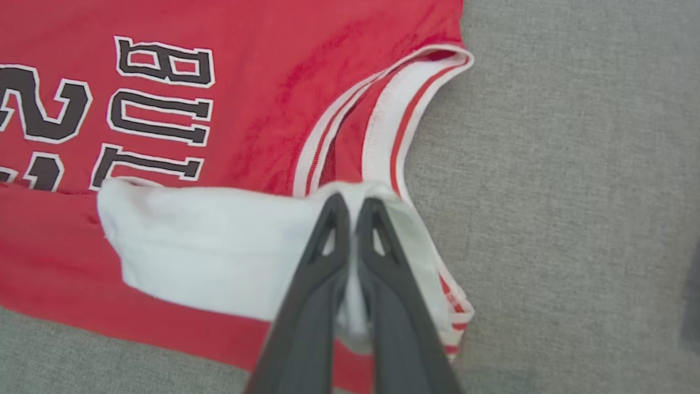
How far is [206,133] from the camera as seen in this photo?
207mm

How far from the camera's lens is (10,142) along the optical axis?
0.219 meters

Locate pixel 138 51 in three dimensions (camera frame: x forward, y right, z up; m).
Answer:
(0.224, -0.124, 0.086)

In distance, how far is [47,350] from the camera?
0.193m

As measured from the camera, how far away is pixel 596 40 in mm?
207

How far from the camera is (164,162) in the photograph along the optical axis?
205 millimetres

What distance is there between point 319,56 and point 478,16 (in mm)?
95

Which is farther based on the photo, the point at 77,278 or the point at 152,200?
the point at 77,278

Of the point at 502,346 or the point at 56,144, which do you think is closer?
the point at 502,346

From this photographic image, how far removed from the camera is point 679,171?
184 mm

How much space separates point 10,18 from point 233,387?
0.892 feet

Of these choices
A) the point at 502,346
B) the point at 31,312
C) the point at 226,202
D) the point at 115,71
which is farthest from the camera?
the point at 115,71

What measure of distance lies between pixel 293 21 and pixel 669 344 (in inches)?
9.68

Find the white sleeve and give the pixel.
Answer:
(233, 251)

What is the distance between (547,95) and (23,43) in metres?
0.316

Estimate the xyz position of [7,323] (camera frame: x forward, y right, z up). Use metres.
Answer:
(0.198, -0.177, -0.066)

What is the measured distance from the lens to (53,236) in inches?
7.30

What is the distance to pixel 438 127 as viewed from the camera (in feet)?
0.651
